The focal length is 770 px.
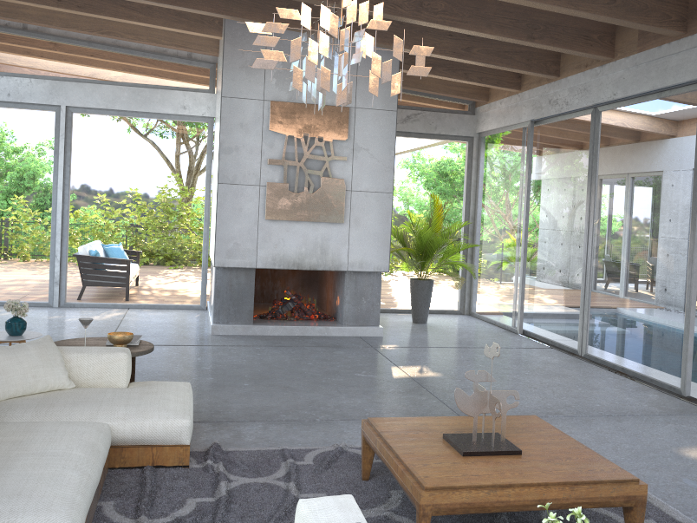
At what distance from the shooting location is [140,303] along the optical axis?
10.7 meters

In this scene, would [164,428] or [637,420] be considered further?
[637,420]

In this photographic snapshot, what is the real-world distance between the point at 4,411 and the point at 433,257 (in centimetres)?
676

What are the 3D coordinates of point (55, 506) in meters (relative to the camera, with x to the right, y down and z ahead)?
(-1.11, 0.92, 2.97)

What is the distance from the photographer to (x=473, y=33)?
7360mm

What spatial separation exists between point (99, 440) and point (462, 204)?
838cm

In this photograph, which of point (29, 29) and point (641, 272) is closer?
point (641, 272)

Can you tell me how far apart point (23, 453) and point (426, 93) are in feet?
28.9

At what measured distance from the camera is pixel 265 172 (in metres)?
8.77

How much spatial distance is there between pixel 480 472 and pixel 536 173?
6.83 m

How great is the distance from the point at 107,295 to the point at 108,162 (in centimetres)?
180

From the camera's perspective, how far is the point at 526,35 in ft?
24.3

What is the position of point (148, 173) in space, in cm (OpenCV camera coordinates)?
(-273, -120, 1059)

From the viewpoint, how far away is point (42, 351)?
4694 millimetres

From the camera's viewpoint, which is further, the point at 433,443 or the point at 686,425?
the point at 686,425

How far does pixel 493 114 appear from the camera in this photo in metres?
10.7

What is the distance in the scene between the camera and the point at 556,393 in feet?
21.6

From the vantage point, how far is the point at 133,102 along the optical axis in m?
10.4

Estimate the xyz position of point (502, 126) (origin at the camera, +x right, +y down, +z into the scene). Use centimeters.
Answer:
(211, -185, 1043)

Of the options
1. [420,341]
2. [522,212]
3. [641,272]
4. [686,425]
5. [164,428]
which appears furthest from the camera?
[522,212]

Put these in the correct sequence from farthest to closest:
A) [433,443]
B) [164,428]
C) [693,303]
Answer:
[693,303], [164,428], [433,443]

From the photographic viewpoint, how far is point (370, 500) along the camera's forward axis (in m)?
3.94

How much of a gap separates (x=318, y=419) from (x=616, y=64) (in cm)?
472
